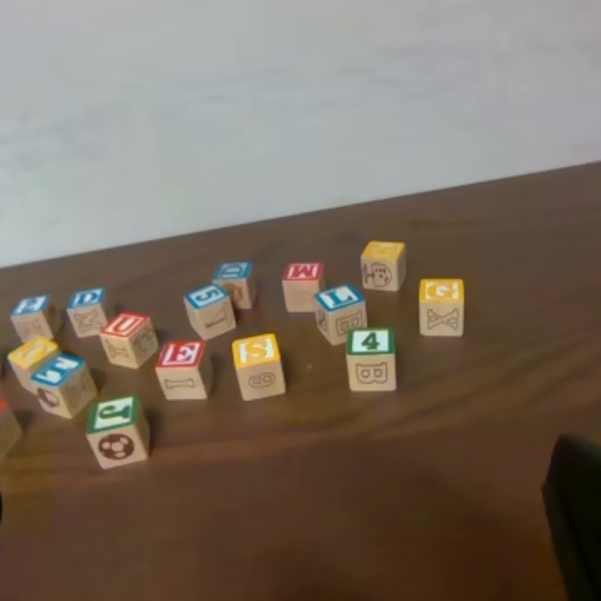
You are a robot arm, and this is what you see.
Input: Could you tell me the width of the red-faced cube near <186, 369>?
Output: 3.6 cm.
Input: Say the depth of the green-faced cube near <119, 431>.
Output: 32.4 cm.
